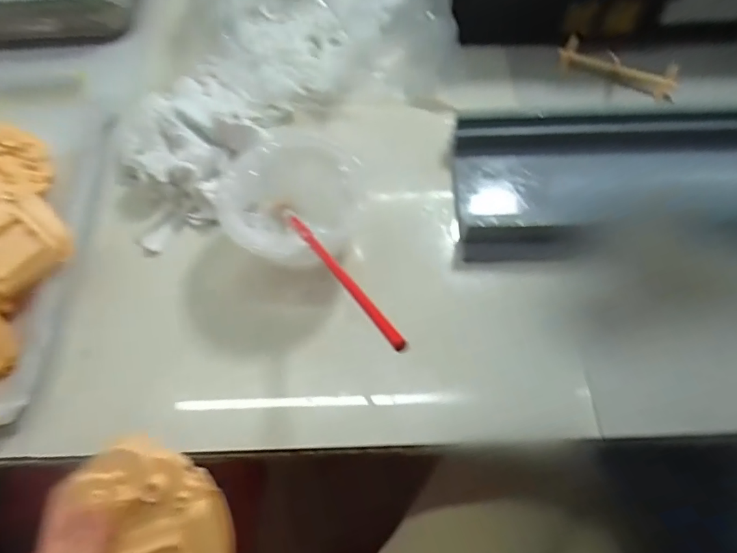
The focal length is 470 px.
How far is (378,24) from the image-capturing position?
512 mm

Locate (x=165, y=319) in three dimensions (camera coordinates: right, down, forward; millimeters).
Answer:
(-164, 34, 380)

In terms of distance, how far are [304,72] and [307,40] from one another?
44 mm

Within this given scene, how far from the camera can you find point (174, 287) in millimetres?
391

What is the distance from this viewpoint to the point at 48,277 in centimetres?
36.7

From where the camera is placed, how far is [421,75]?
479mm

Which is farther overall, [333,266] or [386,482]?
[386,482]

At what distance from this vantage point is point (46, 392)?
13.79 inches

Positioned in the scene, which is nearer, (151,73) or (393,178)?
(393,178)

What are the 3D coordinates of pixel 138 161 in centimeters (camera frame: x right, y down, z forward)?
(-20.0, -10.1, 40.9)

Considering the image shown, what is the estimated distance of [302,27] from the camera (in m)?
0.51

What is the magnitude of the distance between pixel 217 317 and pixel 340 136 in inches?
8.61

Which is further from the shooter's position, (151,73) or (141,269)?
(151,73)

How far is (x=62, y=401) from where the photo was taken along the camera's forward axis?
35.0 cm

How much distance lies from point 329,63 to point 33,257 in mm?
328

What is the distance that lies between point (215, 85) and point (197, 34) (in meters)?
0.08

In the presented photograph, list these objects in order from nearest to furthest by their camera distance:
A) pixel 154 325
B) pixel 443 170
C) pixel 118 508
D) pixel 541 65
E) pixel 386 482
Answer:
pixel 118 508 < pixel 154 325 < pixel 443 170 < pixel 541 65 < pixel 386 482

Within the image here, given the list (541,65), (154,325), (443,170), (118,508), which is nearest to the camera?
(118,508)

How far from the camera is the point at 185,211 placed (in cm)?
41.6

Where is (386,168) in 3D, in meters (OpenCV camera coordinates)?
(0.017, -0.105, 0.456)

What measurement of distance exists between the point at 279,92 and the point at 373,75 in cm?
10.1

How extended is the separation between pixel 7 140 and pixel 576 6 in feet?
1.82

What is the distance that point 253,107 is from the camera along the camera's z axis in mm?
474
